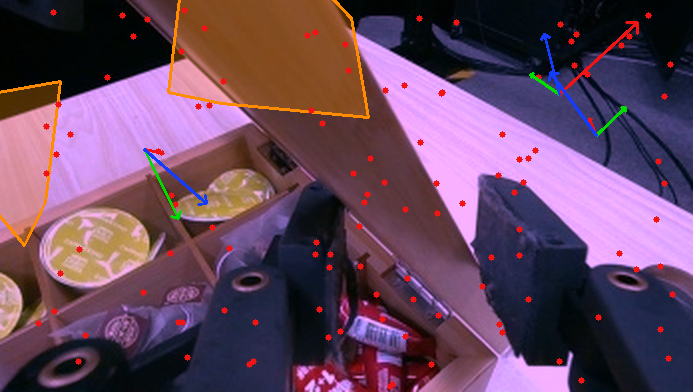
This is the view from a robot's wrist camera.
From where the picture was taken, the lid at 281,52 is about 2.1 inches away.
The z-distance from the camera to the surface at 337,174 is 2.7 inches.
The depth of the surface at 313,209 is 3.3 inches.
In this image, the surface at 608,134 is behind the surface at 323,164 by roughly 50.9 inches.
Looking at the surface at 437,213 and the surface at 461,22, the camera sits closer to the surface at 437,213.
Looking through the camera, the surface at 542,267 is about 2.7 inches away.
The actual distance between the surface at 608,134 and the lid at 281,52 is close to 62.2 inches.
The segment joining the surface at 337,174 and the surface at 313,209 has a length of 0.7 inches.
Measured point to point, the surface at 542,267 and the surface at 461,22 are 70.5 inches apart.
